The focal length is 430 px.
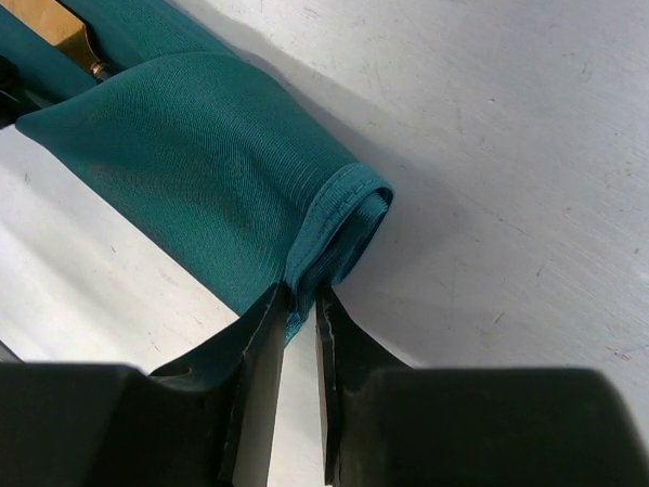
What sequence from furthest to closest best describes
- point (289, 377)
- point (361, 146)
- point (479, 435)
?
point (289, 377)
point (361, 146)
point (479, 435)

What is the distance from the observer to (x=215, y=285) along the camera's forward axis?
159 millimetres

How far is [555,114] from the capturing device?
9.5 cm

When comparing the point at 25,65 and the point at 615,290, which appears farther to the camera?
the point at 25,65

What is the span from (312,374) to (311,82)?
112 millimetres

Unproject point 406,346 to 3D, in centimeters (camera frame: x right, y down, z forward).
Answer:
(2.8, 3.5, 14.2)

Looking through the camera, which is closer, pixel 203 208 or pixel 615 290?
pixel 615 290

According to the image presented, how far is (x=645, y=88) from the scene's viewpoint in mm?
86

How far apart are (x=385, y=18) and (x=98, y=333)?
0.242 meters

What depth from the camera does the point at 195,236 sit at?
0.149m

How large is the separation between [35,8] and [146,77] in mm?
62

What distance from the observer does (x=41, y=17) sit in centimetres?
14.6

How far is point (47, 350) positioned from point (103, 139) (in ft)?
0.794

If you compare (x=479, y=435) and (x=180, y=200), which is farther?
(x=180, y=200)

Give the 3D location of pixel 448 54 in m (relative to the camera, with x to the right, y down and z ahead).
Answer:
(0.029, -0.045, 0.100)

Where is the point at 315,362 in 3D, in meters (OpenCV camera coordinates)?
(-0.004, 0.047, 0.168)

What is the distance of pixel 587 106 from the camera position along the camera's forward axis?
3.59 inches

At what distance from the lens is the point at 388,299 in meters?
0.138

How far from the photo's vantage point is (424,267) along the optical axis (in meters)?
0.127

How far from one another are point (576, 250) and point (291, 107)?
8.2cm

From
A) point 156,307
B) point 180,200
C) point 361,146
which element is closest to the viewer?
point 361,146

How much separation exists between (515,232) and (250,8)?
0.095 meters

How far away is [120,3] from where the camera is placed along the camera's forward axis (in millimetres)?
131
